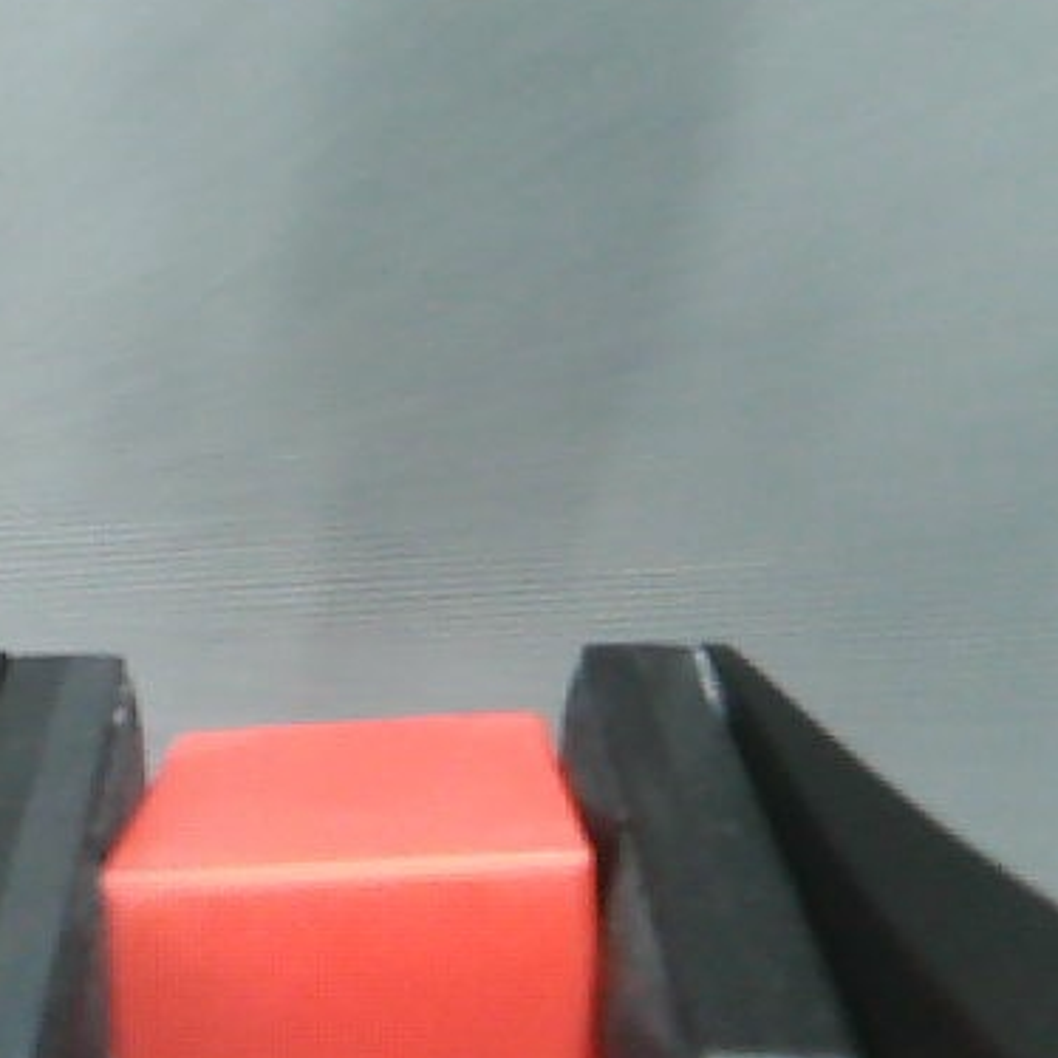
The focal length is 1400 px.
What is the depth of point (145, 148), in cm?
21.8
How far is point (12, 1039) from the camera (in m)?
0.070
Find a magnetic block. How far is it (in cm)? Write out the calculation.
Position in the image: (352, 903)
Opposite edges: (106, 900), (592, 900)
Span in the image = 592 - 106 = 486 px
True span ≈ 3.0 cm
Depth = focal length * true span / span in the image = 1400 * 3.0 / 486 = 8.6 cm
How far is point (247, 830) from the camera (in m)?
0.095
